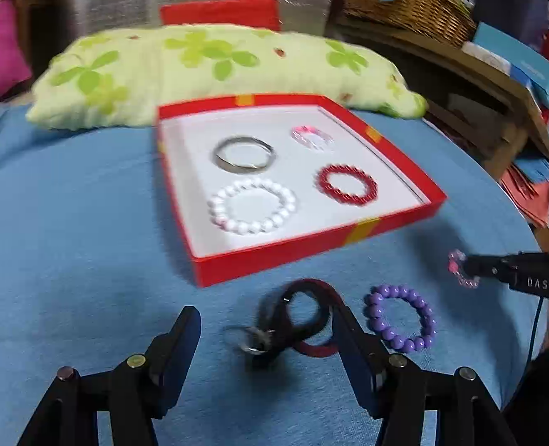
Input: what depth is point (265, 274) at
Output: About 17.3 cm
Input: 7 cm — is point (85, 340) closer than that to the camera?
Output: No
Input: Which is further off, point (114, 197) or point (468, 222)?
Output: Point (468, 222)
